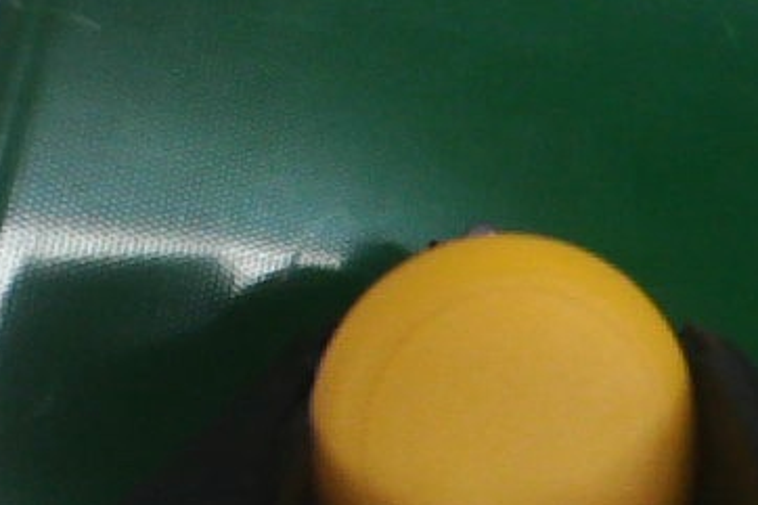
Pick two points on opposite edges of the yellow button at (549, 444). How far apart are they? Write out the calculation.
Physical size ≈ 3.8 cm
Edge pixels: (315, 444), (689, 444)
Apparent size = 689 - 315 = 374 px
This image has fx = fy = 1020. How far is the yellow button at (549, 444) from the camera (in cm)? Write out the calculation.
Distance = focal length × physical size / apparent size = 1020 × 3.8 / 374 = 10.4 cm
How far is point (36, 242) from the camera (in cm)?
15.8
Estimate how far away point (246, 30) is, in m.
0.17
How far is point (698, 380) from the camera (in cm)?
11.3
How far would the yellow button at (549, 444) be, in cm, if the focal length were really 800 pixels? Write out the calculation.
Distance = focal length × physical size / apparent size = 800 × 3.8 / 374 = 8.1 cm
